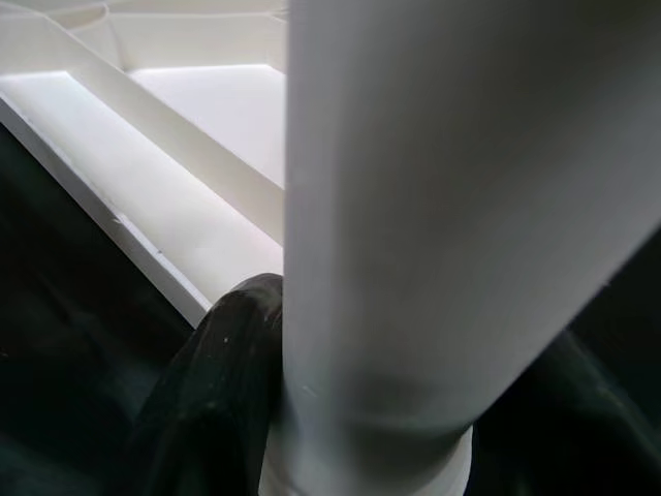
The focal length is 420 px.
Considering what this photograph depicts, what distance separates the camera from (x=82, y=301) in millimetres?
146

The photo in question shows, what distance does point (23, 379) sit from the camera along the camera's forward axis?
0.125 meters

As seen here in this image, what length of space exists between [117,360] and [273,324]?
94 mm

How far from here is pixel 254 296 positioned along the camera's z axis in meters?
0.069

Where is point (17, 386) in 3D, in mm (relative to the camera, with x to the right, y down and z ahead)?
(-93, 43, 122)

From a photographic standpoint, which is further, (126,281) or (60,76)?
(60,76)

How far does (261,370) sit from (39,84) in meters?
0.259

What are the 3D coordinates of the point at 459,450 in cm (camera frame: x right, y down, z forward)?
(2.0, 3.3, 6.5)

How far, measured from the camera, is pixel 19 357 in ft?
0.423

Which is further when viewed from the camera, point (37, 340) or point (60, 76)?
point (60, 76)

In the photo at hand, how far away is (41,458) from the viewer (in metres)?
0.111

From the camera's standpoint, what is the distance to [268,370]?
6.2 cm

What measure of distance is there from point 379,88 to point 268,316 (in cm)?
3.8

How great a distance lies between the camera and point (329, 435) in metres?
0.061

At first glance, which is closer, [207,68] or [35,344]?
[35,344]

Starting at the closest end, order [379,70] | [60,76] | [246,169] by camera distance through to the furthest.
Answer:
1. [379,70]
2. [246,169]
3. [60,76]

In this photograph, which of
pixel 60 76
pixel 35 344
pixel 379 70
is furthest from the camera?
pixel 60 76

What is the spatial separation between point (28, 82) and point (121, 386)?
20.3cm

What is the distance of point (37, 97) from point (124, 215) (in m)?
0.108

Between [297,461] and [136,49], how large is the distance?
28.5cm

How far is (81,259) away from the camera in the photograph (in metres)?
0.159

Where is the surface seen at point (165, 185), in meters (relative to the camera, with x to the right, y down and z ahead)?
(-0.077, -0.027, 0.192)

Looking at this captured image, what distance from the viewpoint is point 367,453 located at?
0.061m
